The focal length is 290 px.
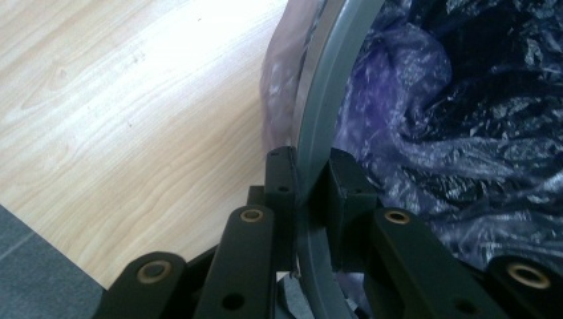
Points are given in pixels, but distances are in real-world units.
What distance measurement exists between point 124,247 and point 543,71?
0.482m

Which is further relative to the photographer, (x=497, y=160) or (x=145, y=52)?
(x=145, y=52)

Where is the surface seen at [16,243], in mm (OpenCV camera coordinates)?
(-888, 286, 963)

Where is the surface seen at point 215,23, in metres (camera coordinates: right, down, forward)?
(-0.079, -0.167, 0.353)

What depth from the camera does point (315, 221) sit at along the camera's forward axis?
98 millimetres

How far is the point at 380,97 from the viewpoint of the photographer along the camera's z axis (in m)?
0.235

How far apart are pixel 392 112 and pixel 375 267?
0.192 meters

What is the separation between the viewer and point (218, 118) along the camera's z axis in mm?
378

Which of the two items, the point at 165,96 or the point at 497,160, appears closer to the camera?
the point at 497,160

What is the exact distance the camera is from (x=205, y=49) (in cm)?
35.7

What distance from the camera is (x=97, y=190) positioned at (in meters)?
0.370

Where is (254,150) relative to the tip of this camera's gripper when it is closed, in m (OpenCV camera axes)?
(-0.046, -0.018, 0.283)

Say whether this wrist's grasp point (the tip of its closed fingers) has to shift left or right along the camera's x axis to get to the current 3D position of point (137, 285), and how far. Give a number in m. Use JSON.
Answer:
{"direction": "left", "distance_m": 0.038}

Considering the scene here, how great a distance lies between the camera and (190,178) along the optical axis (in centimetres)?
38.8

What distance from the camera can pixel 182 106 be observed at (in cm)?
36.7

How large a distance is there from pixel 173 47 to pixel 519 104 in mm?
356

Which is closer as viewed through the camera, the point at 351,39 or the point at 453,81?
the point at 351,39

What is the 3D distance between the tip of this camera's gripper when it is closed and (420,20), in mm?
169

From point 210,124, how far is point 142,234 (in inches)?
7.04

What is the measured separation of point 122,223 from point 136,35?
0.243 metres

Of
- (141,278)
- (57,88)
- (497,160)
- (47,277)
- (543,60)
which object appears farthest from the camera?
(47,277)

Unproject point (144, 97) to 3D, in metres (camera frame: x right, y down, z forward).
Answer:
(-0.169, -0.076, 0.357)

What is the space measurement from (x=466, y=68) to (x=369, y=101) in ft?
0.265

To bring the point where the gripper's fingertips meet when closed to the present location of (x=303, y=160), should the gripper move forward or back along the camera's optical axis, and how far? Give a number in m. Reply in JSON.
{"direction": "back", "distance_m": 0.018}

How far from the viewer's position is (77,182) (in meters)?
0.364

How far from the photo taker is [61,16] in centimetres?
32.4

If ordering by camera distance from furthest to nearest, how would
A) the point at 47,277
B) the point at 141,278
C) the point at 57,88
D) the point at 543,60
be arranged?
the point at 47,277, the point at 57,88, the point at 543,60, the point at 141,278
